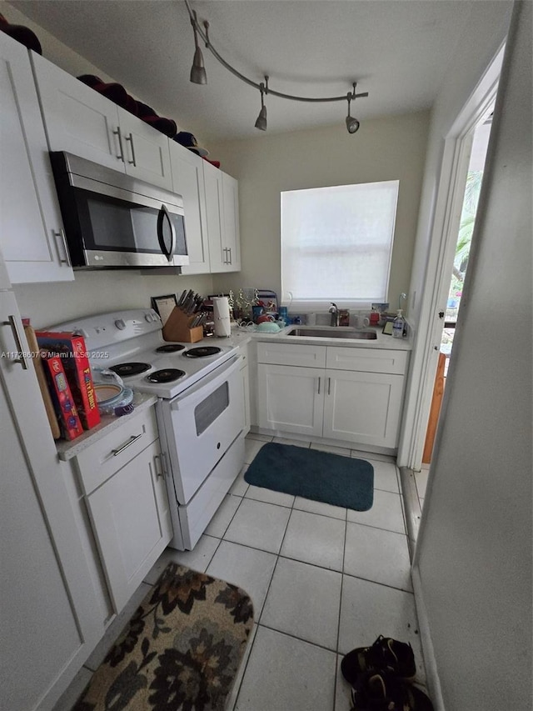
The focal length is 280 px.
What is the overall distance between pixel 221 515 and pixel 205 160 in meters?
2.46

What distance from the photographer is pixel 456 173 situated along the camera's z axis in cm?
155

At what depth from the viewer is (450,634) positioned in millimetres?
899

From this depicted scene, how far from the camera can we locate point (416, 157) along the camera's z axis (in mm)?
2203

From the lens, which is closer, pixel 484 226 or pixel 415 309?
pixel 484 226

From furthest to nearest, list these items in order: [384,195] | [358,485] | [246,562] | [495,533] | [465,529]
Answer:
[384,195]
[358,485]
[246,562]
[465,529]
[495,533]

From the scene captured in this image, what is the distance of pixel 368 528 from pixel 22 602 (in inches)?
61.7

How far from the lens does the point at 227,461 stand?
6.00ft

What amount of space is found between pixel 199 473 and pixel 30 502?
2.57 feet

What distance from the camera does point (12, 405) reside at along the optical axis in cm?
75

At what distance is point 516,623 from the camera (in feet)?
1.89

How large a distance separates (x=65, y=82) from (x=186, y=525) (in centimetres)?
199

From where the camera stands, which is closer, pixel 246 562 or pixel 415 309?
pixel 246 562

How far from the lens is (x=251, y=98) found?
6.21 feet

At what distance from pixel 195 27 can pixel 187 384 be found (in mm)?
1586

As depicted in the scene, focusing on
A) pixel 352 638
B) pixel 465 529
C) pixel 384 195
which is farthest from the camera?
pixel 384 195

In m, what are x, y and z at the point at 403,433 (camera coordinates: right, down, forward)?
(1.01, 0.58, 2.07)

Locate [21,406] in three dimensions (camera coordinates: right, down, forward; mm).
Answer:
(-669, 139, 766)

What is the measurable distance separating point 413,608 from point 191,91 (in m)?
3.10

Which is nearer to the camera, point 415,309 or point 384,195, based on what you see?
point 415,309

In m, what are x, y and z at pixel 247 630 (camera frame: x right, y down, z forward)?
(-0.08, 1.15, 1.17)

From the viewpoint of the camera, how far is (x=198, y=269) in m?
2.06

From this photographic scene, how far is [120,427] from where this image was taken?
3.53 ft
